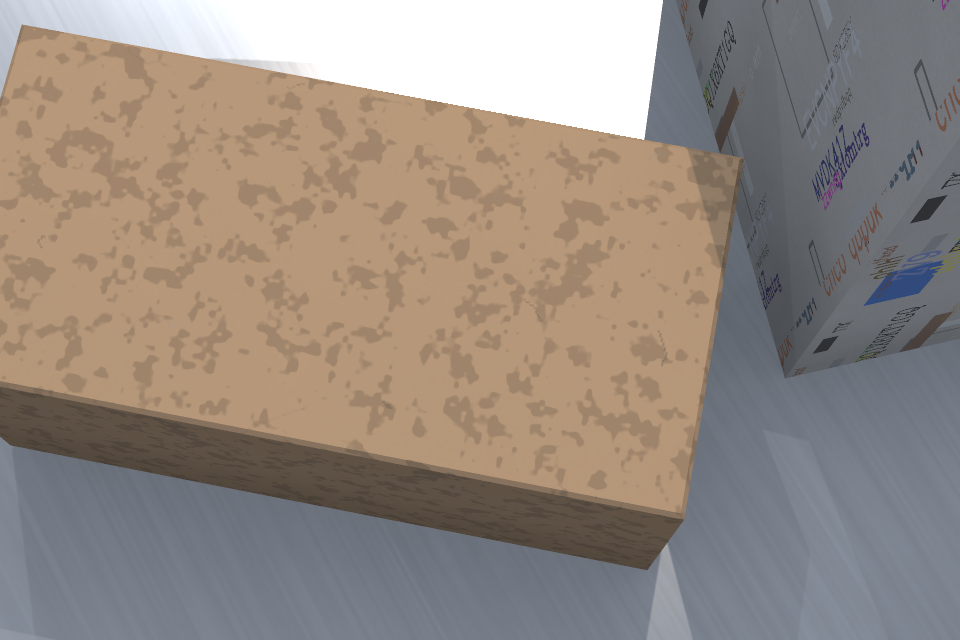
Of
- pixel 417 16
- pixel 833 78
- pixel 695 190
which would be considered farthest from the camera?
pixel 417 16

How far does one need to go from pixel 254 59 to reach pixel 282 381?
10.8 centimetres

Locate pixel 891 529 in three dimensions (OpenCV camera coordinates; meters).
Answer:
(0.082, 0.042, 0.354)

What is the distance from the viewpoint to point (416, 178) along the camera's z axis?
0.31 m

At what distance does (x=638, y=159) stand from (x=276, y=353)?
0.234 feet

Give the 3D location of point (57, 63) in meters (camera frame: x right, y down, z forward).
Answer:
(-0.075, -0.045, 0.312)

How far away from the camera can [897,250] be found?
0.928 ft

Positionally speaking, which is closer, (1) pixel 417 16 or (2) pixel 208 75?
(2) pixel 208 75

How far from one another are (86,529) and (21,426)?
3.1 centimetres

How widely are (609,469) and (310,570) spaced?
0.08 meters

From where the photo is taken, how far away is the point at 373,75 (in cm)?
37.9

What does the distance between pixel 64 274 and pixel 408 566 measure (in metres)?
0.09

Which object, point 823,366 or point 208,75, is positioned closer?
point 208,75

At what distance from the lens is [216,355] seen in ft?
0.98

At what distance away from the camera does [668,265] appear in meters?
0.30

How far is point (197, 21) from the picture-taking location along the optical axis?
383 millimetres

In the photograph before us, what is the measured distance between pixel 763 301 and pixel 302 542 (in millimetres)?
106

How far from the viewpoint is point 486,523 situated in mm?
334

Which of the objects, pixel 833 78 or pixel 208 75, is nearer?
pixel 833 78

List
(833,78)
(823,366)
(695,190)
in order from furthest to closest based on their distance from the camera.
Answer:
(823,366), (695,190), (833,78)

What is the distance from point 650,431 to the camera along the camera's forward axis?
0.966ft

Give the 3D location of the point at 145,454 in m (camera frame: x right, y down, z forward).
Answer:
(-0.063, 0.025, 0.334)

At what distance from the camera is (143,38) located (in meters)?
0.38
